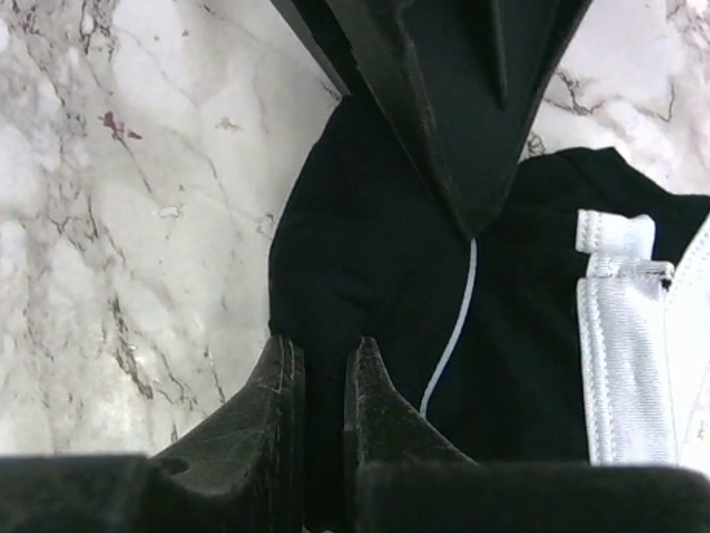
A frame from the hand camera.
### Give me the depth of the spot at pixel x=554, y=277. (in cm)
About 16.2 centimetres

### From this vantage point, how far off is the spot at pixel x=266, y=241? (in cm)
About 18.0 centimetres

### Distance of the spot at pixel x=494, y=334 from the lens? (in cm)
About 15.9 centimetres

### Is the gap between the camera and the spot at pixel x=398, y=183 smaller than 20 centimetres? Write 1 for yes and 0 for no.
1

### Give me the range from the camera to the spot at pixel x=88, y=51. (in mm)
About 196 millimetres

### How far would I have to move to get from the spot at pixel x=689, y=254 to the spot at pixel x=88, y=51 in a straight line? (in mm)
About 193 millimetres

